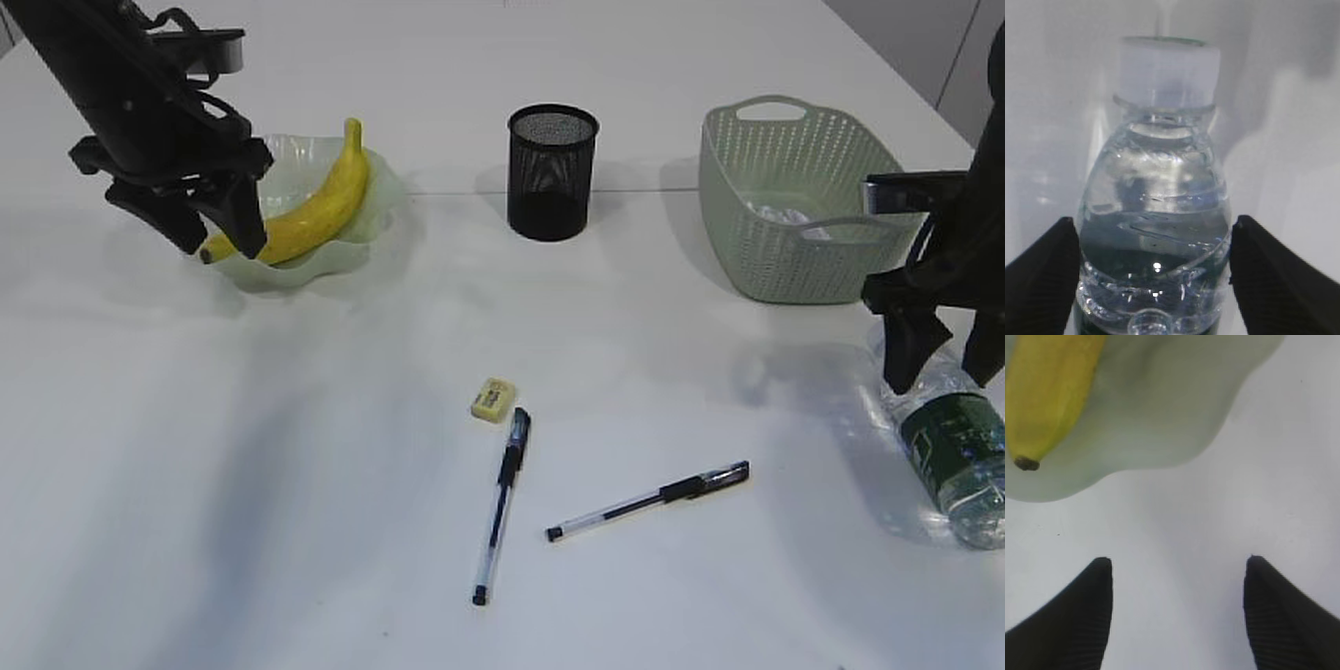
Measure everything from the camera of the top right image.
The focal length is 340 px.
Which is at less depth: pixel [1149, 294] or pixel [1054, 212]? pixel [1149, 294]
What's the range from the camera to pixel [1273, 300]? ~3.3 inches
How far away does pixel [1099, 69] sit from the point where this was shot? ~5.2 inches
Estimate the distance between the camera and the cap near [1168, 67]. ~5.0 inches
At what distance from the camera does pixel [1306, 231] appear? ~6.7 inches
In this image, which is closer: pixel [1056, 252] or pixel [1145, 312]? pixel [1056, 252]
